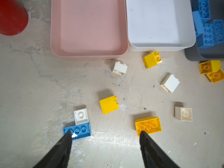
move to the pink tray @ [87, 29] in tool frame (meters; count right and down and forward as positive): [-0.048, -0.091, 0.242]
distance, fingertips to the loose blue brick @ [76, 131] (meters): 0.168
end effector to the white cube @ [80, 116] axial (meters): 0.111
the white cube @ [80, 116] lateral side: left
